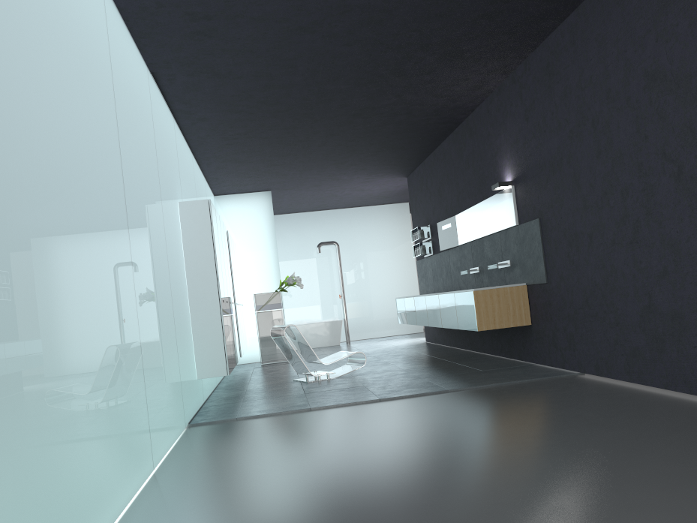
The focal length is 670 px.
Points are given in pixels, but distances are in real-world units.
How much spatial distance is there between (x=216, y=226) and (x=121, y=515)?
5.36 metres

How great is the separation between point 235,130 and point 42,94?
6.54m

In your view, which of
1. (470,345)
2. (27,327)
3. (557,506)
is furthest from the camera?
(470,345)

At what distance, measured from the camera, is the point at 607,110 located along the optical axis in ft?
21.0

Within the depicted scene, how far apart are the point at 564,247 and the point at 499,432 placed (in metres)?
3.25

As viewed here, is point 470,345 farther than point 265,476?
Yes

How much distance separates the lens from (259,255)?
14830 millimetres

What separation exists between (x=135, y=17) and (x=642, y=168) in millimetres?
4661

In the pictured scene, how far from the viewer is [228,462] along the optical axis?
503 centimetres

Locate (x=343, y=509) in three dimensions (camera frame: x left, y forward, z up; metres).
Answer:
(0.02, 3.56, -1.34)

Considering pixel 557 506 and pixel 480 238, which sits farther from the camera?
pixel 480 238

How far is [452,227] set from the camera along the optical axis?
1186 centimetres

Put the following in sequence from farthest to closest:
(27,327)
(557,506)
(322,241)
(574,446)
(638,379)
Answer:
1. (322,241)
2. (638,379)
3. (574,446)
4. (557,506)
5. (27,327)

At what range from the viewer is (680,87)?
208 inches

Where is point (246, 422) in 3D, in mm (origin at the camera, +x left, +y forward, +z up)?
(1057, 6839, -1663)

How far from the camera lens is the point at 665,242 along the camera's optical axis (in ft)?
18.6

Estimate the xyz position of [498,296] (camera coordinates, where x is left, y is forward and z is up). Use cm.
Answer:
(-198, 873, -46)

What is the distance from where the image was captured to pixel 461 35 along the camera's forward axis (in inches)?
283

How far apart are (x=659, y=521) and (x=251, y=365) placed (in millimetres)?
11857

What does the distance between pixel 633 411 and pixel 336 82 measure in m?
5.14

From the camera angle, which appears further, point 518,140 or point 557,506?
point 518,140

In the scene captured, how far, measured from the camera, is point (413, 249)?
564 inches

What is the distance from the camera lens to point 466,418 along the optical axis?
5702mm
